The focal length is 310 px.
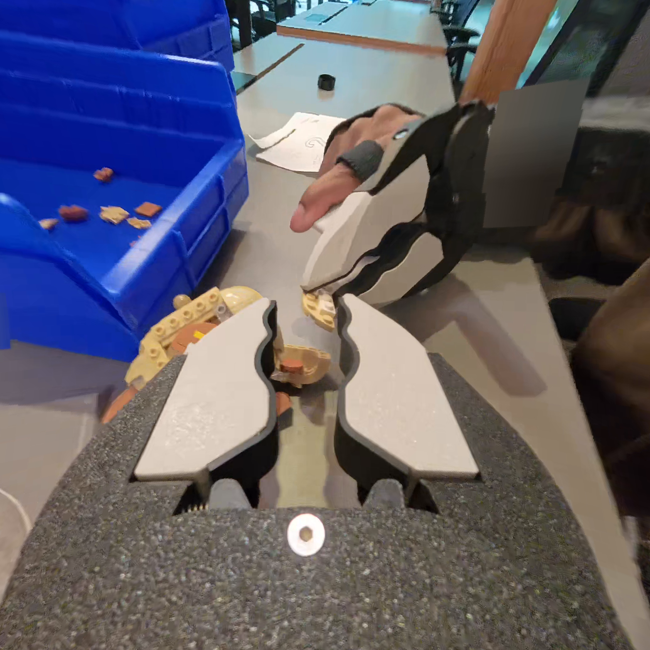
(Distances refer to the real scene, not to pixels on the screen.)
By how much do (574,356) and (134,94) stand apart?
1.460 ft

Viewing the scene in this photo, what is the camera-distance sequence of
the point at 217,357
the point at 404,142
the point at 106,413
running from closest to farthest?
1. the point at 217,357
2. the point at 404,142
3. the point at 106,413

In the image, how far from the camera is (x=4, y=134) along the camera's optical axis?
285 mm

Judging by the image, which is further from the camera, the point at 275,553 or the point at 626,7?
the point at 626,7

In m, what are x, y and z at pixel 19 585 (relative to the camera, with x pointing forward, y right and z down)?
(0.045, -0.047, 0.040)

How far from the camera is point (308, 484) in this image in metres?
0.175

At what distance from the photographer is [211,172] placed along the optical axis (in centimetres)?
23.1

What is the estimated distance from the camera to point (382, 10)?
2024 mm

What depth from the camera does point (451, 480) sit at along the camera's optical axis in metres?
0.063

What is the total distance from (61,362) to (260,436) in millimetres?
209

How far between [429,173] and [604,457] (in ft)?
0.759

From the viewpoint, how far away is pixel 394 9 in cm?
211.6

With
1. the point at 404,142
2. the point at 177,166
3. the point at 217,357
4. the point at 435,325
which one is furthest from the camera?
the point at 177,166

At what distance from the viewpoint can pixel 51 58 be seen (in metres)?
0.241

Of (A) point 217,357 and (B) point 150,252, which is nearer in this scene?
(A) point 217,357

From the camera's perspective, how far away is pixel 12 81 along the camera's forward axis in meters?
0.254

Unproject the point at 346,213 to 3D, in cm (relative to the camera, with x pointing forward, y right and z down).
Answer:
(15.7, 1.1, -5.6)

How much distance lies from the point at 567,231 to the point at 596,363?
0.136 meters

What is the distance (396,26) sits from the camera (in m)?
1.606

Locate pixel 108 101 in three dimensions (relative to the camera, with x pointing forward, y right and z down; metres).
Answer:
(0.257, -0.186, -0.193)

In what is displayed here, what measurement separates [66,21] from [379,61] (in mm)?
1241
